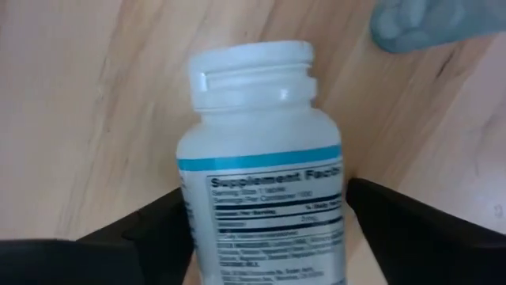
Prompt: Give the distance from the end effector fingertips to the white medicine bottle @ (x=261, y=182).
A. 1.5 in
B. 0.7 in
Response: A. 1.5 in

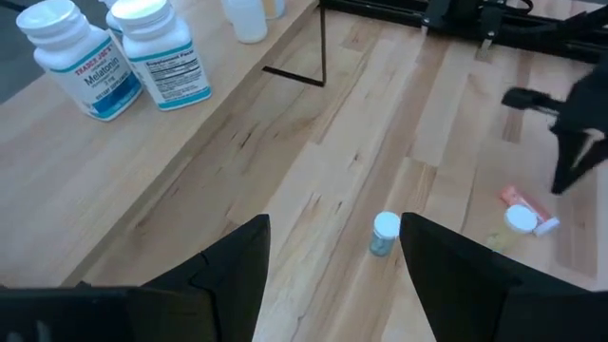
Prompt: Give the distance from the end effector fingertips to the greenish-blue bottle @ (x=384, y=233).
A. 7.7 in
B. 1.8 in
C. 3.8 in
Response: A. 7.7 in

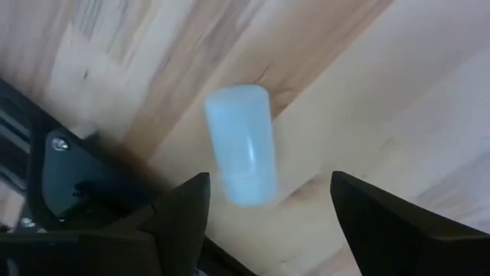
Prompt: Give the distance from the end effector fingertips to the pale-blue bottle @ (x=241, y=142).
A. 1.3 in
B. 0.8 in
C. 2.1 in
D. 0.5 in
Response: A. 1.3 in

